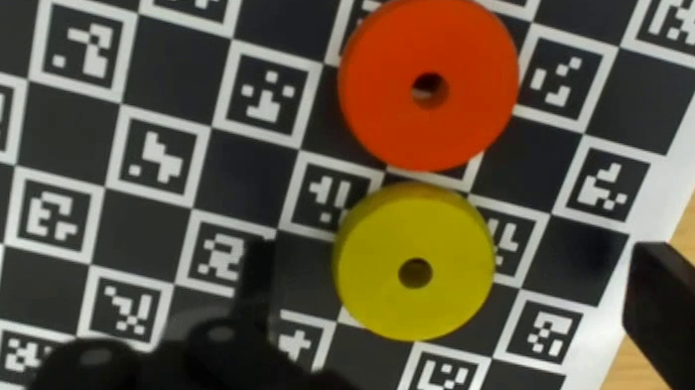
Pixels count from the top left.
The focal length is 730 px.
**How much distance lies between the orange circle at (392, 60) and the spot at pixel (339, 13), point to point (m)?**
approximately 0.017 m

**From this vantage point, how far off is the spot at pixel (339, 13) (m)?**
approximately 0.152 m

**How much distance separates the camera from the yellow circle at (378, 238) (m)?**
approximately 0.160 m

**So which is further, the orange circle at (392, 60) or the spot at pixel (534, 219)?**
the spot at pixel (534, 219)

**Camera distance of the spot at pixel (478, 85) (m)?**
approximately 0.148 m

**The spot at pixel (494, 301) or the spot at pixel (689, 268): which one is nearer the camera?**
the spot at pixel (689, 268)

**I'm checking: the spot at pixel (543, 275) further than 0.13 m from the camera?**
yep

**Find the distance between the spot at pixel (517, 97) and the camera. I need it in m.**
approximately 0.160 m

